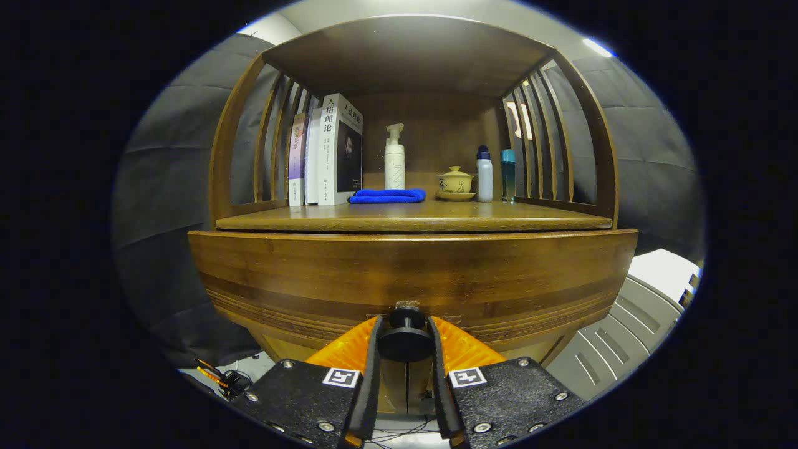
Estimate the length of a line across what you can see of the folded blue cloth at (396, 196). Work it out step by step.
Physical span: about 14.0 cm
Edges: (352, 196), (425, 196)
Apparent span = 425 - 352 = 73 px
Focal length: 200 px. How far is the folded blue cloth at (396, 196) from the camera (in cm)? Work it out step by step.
Distance from the camera = focal length * physical span / apparent span = 200 * 14.0 / 73 = 38.4 cm
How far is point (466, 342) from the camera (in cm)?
9.4
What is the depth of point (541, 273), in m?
0.136
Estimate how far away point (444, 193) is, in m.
0.406
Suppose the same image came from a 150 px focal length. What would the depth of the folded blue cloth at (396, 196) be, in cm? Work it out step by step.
Distance from the camera = focal length * physical span / apparent span = 150 * 14.0 / 73 = 28.8 cm
